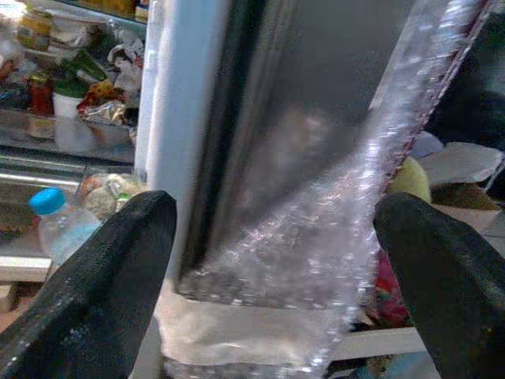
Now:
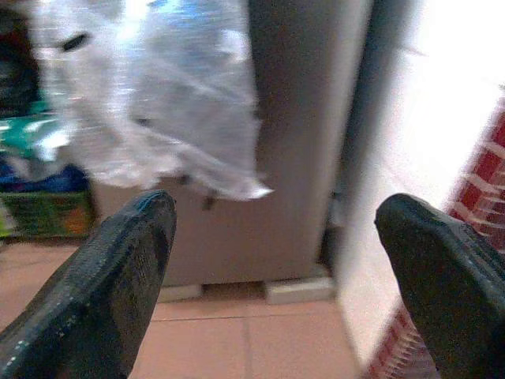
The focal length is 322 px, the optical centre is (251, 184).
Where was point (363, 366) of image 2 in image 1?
out of view
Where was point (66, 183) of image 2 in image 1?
out of view
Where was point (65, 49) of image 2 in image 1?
out of view
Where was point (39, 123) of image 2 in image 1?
out of view
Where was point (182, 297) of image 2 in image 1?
out of view
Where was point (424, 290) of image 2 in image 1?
on the gripper
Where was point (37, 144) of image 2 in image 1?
out of view
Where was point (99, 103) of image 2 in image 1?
out of view
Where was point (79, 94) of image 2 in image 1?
out of view
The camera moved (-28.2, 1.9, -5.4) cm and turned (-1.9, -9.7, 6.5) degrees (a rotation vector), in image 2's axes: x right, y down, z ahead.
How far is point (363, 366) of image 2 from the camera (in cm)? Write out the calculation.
Match in image 1: out of view, so can't triangulate
Depth by eye: about 79.3 cm
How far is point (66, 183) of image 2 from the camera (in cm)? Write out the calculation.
Match in image 1: out of view, so can't triangulate
Depth by eye: about 99.1 cm
